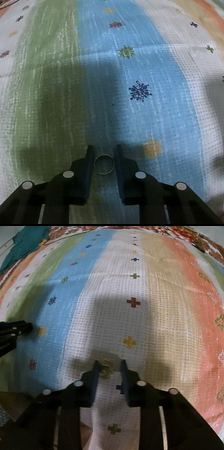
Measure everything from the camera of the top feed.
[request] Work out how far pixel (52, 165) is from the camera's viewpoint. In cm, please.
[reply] Around 11.1 centimeters.
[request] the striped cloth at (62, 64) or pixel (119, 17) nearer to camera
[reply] The striped cloth at (62, 64).
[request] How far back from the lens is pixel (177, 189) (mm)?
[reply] Around 59 millimeters.
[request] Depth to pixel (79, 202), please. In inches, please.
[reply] Around 2.3 inches.
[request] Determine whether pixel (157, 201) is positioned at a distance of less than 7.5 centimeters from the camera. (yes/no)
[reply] Yes.
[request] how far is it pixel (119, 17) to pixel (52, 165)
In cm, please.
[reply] Around 22.5 centimeters.
